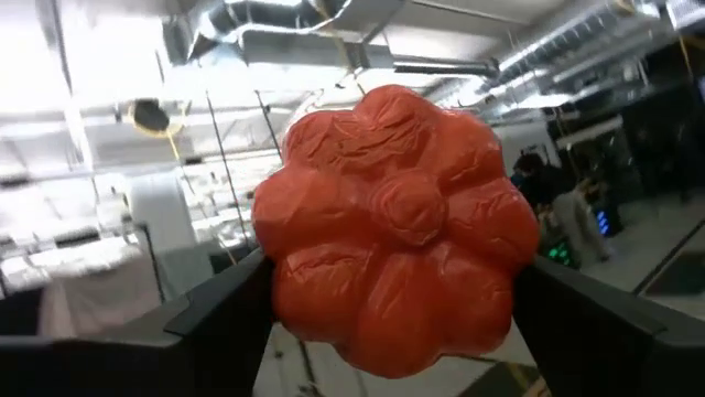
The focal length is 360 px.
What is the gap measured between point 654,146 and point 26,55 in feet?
19.768

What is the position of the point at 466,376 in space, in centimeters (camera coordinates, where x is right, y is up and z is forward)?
(85.7, -134.6, 273.1)

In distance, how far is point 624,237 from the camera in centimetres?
454.4

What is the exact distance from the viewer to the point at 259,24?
2.159 metres

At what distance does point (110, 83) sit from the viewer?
232.3 centimetres

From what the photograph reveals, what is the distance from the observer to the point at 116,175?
3.050m

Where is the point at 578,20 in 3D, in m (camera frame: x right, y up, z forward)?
(2.150, 1.743, 3.390)

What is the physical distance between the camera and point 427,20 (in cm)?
312.8

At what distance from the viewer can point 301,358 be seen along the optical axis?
3248 mm

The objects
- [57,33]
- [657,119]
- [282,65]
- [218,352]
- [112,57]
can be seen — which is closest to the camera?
[218,352]

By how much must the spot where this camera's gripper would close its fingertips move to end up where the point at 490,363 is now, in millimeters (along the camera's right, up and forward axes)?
(1066, -1264, 2705)

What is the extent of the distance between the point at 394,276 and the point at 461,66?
13.550 ft

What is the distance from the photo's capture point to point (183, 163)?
3.335 m

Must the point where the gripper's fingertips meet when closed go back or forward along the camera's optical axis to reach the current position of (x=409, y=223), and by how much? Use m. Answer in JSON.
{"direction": "back", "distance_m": 0.028}

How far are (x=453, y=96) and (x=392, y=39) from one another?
4.635 ft

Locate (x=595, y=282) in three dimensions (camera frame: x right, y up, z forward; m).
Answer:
(0.053, -0.018, 0.077)

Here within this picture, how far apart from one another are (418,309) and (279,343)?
139.58 inches

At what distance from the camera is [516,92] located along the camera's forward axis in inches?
177.55

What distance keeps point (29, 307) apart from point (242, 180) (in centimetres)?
185.3

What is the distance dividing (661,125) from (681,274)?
209.1cm

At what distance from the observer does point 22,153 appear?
2.558 m

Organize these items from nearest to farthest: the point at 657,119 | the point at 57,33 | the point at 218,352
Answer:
the point at 218,352, the point at 57,33, the point at 657,119

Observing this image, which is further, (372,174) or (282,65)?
(282,65)

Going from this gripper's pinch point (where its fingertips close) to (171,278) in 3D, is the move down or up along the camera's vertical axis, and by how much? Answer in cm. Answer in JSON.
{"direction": "down", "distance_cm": 64.8}

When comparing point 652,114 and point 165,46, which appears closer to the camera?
point 165,46

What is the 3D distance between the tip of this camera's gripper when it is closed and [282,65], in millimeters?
2735

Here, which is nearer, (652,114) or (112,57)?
(112,57)
